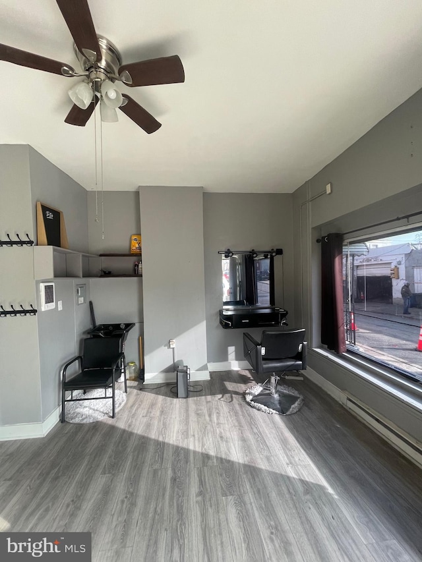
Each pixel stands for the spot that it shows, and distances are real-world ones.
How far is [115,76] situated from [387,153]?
6.81 feet

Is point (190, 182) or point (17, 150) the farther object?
point (190, 182)

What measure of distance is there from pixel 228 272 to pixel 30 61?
2.88m

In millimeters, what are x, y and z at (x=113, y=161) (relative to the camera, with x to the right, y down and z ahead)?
(-1078, -1322, 2475)

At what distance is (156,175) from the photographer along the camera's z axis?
2848 mm

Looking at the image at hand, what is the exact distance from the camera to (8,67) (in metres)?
1.33

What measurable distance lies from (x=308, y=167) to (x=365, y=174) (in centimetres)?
81

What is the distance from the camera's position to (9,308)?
206cm

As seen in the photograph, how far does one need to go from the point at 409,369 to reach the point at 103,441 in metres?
2.91

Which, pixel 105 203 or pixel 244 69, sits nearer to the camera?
pixel 244 69

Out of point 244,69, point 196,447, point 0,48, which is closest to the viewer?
point 0,48

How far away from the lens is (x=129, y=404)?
2.64 metres

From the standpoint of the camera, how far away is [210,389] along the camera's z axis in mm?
2957

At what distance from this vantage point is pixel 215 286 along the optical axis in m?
3.54

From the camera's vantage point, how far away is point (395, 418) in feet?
6.28

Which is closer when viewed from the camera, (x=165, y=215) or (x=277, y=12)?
(x=277, y=12)

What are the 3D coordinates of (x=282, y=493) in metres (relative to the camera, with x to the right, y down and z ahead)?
(0.49, 1.45, 1.52)

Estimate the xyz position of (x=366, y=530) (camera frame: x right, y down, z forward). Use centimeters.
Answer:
(90, 144, 129)

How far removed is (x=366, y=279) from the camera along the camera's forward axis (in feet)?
8.50

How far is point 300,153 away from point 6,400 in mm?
3827

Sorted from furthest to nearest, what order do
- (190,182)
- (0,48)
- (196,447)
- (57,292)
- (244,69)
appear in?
(190,182), (57,292), (196,447), (244,69), (0,48)

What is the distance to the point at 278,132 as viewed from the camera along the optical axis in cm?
202

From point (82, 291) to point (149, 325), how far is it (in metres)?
1.02
